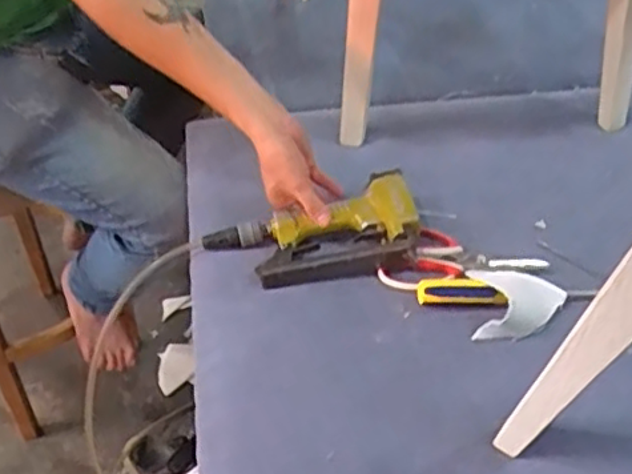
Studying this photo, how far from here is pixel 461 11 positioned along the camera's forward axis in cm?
129.3

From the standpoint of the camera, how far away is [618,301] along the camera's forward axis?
520mm

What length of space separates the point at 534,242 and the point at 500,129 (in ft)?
0.75

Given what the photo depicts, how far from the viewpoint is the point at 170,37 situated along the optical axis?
0.83 metres

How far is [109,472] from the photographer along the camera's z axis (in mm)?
1460

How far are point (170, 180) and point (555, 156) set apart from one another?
1.692 feet

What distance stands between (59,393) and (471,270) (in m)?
1.09

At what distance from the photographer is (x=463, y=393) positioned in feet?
2.46

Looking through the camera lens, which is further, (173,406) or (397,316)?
(173,406)

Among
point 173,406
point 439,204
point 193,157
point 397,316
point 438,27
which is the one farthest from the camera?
point 173,406

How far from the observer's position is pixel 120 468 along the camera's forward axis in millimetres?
1420

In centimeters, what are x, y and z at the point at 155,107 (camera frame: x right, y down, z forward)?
(-28.8, -23.2, 134.8)

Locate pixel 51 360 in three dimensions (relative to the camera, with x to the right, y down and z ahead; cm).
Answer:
(-55.5, 25.8, 158.0)

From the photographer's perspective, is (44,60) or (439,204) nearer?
(439,204)

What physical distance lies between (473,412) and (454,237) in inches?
9.33

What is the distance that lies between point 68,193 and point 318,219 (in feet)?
1.20

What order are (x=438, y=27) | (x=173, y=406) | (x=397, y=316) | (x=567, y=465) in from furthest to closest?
(x=173, y=406), (x=438, y=27), (x=397, y=316), (x=567, y=465)

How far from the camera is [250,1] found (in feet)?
4.83

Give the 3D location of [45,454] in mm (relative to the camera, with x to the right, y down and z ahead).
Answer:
(-537, 432, 1497)

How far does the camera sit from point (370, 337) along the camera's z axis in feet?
2.60

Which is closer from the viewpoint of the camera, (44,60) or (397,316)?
(397,316)

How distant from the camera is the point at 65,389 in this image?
63.24 inches

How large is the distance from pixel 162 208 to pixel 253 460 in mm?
428
